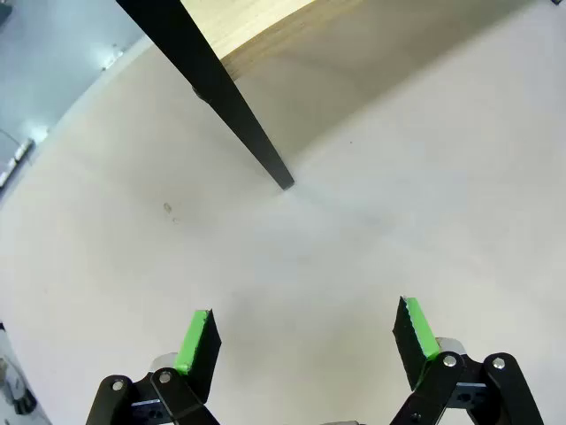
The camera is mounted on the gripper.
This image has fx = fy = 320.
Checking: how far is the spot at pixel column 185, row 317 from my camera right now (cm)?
24.4 cm

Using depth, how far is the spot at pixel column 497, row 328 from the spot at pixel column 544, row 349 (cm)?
6.2 cm

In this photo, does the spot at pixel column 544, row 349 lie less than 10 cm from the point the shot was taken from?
Nope

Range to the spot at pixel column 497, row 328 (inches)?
8.1 in

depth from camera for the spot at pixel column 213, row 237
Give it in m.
0.247 m

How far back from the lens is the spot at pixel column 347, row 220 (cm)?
23.4 cm

